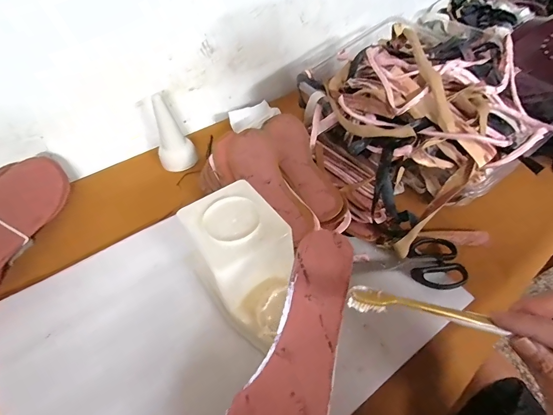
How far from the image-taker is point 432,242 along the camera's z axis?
46.4cm

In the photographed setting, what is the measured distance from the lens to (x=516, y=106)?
51.3 cm

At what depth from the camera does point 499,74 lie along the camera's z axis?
0.484m

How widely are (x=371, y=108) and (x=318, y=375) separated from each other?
39.4 centimetres

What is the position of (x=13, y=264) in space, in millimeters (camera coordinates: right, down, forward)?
(-382, 83, 501)

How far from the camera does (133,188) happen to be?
607 millimetres

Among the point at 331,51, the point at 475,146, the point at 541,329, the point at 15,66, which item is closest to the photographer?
the point at 541,329

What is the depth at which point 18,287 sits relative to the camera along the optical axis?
1.604 feet

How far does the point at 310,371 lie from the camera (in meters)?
0.254

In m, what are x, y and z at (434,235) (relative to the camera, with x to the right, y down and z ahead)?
(0.240, 0.043, 0.482)

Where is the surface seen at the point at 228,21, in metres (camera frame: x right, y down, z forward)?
(-0.088, -0.347, 0.616)

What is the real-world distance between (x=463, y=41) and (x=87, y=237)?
0.699 metres

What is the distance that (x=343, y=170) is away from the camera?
20.97 inches

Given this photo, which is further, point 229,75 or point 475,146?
point 229,75

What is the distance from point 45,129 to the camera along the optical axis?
0.556 meters

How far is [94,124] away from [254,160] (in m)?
0.303

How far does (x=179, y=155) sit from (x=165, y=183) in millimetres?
58

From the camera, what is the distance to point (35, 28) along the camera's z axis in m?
0.492

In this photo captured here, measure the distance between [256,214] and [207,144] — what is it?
0.341 metres

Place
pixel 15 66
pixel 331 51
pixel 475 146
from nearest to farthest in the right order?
pixel 475 146 < pixel 15 66 < pixel 331 51

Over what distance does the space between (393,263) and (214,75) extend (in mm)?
501

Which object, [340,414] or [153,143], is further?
[153,143]

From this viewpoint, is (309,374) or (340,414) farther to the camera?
(340,414)
